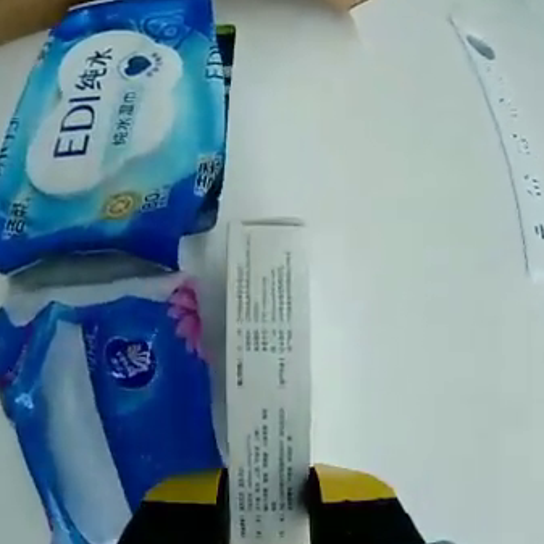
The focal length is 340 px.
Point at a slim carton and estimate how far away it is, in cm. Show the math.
Location: (267, 375)
Opposite edges: (226, 387), (310, 387)
Size in the image = 310 - 226 = 84 px
Actual size ≈ 2.7 cm
Depth = focal length · actual size / size in the image = 340 · 2.7 / 84 = 10.9 cm
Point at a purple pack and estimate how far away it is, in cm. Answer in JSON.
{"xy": [115, 425], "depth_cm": 10.1}
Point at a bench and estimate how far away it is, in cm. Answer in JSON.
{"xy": [396, 260], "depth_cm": 18.7}
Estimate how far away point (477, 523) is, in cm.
20.2
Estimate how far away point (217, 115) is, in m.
0.140
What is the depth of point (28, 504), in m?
0.146
